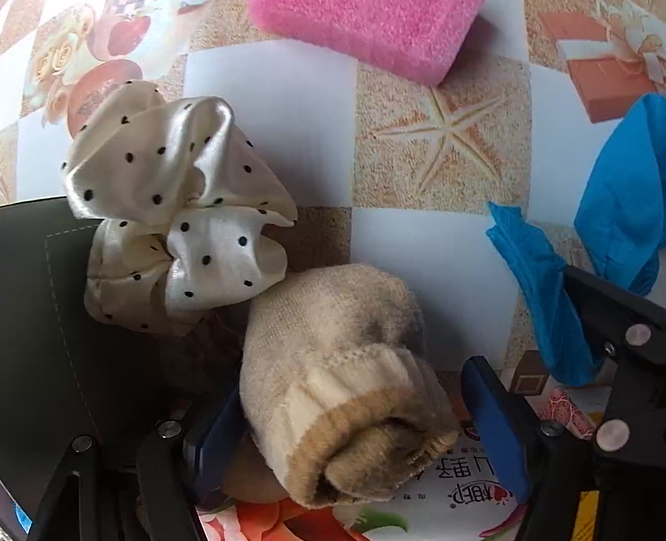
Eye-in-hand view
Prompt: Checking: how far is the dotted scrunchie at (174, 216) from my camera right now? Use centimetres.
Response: Maybe 7.7 cm.

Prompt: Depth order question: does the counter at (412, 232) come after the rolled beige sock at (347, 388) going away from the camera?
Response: yes

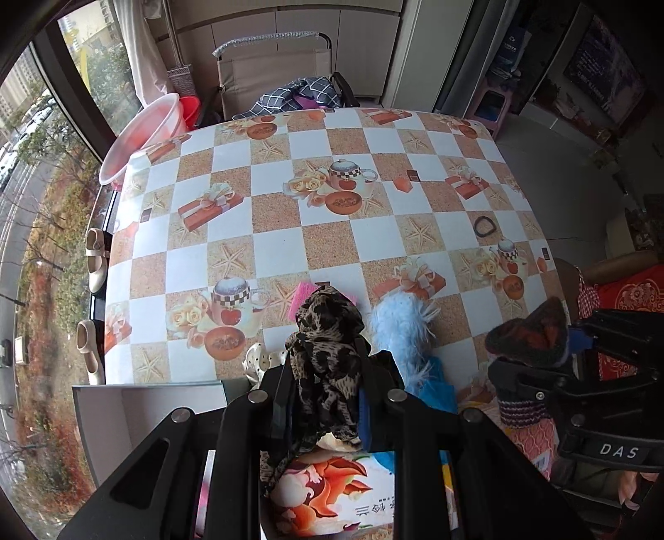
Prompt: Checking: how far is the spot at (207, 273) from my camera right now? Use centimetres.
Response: Maybe 31.0 cm.

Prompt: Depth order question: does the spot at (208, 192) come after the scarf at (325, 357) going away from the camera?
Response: yes

